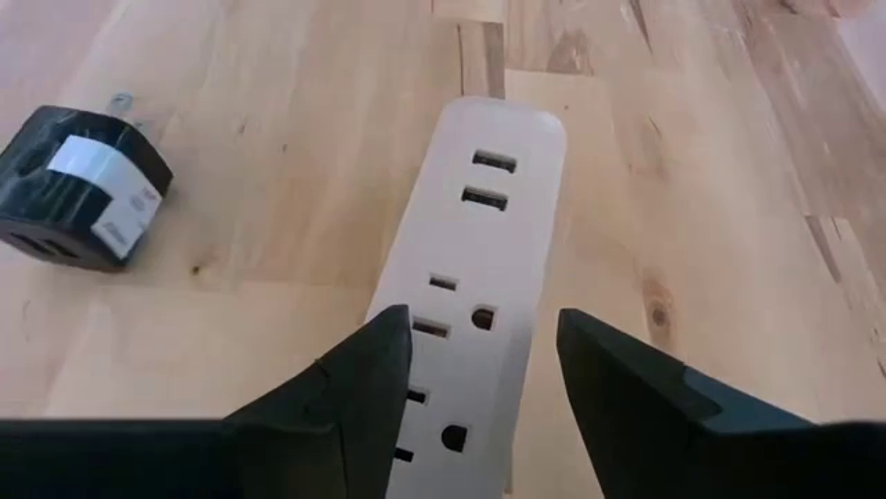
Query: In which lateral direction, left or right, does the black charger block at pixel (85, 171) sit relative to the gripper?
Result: Left
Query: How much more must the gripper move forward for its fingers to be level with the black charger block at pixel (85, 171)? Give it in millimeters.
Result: About 43 millimeters
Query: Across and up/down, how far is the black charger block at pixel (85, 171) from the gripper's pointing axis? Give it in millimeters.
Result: 124 millimeters to the left and 32 millimeters up
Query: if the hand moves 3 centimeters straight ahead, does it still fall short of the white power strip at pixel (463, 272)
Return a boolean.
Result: False
